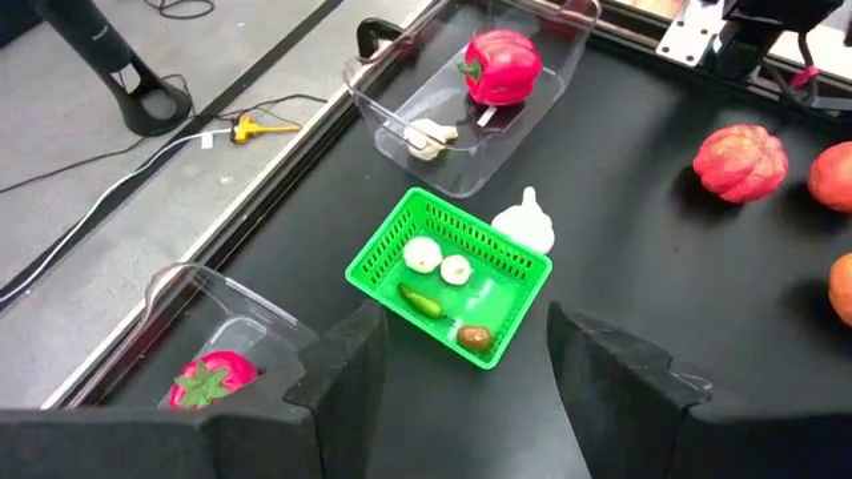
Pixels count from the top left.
Would the left-right distance between the tomato at x=222, y=371 and the small red fruit at x=740, y=164 start shrinking if the tomato at x=222, y=371 rolled toward the left of the picture? Format: JSON

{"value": "no"}

If a pan meant to centre the tomato at x=222, y=371 went the wrong way, which edge of the view would the tomato at x=222, y=371 drift toward, right or left? Format: JSON

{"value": "left"}

With y measured downward from the top of the image, whose center has the higher y number, the small red fruit at x=740, y=164 or the tomato at x=222, y=371? Format: JSON

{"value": "the tomato"}

If the photo were rotated 90 degrees clockwise, which would be further right: the small red fruit at x=740, y=164 or the tomato at x=222, y=371? Format: JSON

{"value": "the small red fruit"}

